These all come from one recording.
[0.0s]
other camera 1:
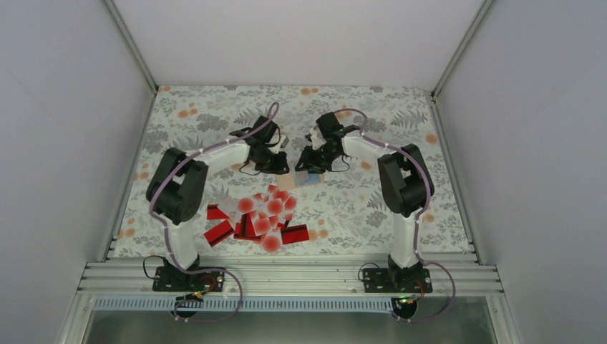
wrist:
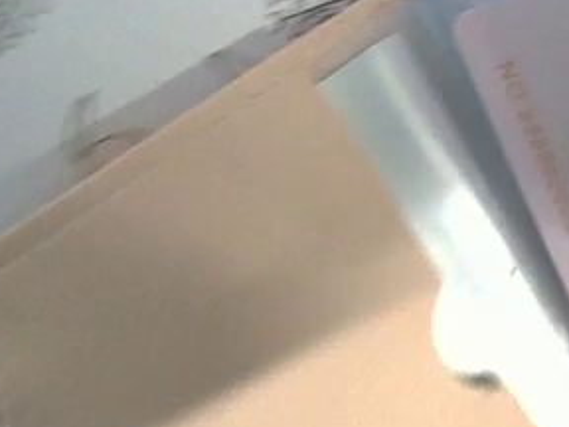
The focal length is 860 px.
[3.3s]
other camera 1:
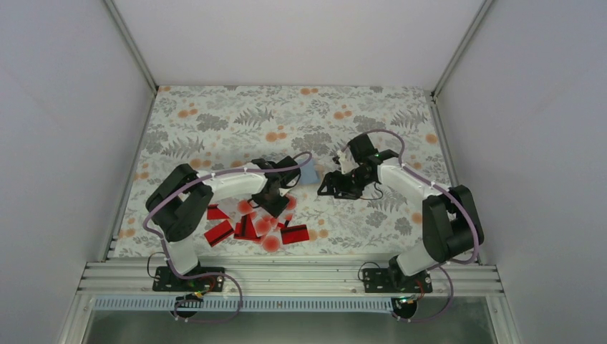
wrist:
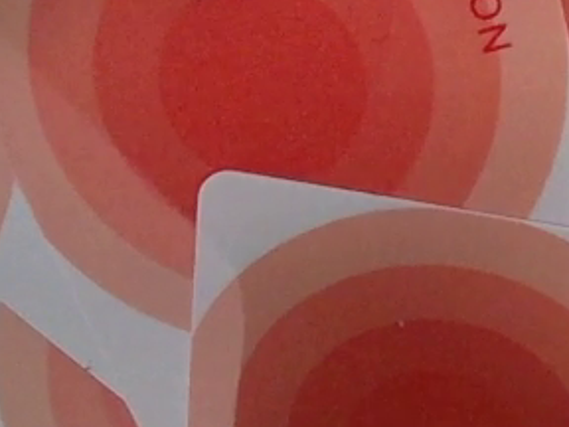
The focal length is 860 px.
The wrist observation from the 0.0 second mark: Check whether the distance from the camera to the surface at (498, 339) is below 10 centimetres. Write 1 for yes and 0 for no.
0
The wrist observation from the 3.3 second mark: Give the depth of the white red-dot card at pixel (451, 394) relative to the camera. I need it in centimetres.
approximately 8.8 centimetres
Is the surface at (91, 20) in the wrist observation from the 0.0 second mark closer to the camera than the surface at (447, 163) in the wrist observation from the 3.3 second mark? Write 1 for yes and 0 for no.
0
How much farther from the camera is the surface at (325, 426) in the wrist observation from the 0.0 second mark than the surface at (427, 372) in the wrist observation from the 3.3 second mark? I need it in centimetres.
4.1 centimetres
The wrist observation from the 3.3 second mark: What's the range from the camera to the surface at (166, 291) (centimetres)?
approximately 9.1 centimetres
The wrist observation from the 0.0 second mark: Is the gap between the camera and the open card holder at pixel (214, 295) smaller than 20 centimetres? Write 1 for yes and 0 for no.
1
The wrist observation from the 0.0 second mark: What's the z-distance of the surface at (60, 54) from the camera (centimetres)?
approximately 11.7 centimetres
